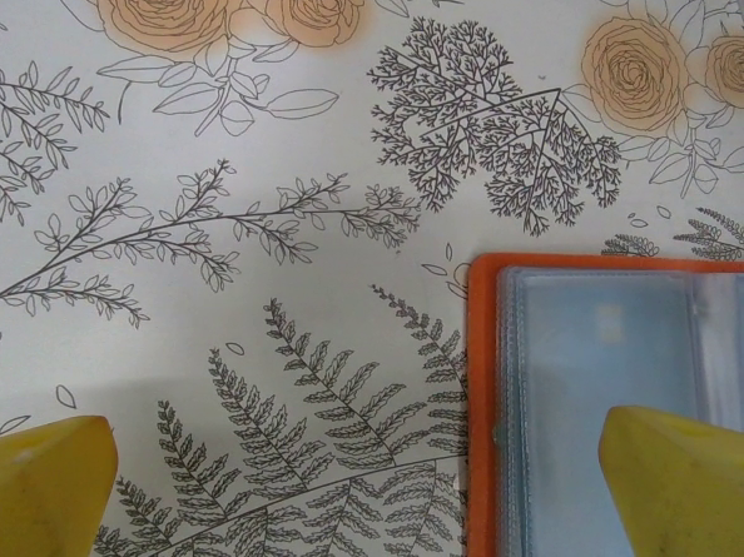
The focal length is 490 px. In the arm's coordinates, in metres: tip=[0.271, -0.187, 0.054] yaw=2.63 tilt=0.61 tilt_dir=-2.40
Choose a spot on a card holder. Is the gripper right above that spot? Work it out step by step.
Card holder: pixel (591, 341)
Spot straight below the gripper: (324, 401)
Error right in the image ≈ 0.075 m
Error up in the image ≈ 0.016 m
Image right, in the arm's axes = (cos(yaw), sin(yaw)) = (cos(2.63), sin(2.63)) = (-0.872, 0.490)
Image up, in the arm's axes = (-sin(yaw), cos(yaw)) = (-0.490, -0.872)
Move = error right * image right + error up * image up = 0.075 * (-0.872, 0.490) + 0.016 * (-0.490, -0.872) = (-0.073, 0.023) m
Goal = tip + move = (0.271, -0.187) + (-0.073, 0.023) = (0.198, -0.164) m
Distance to move = sqrt((-0.073)^2 + 0.023^2) = 0.077 m
Lined up (within 0.02 m)? 0.077 >= 0.02, so no
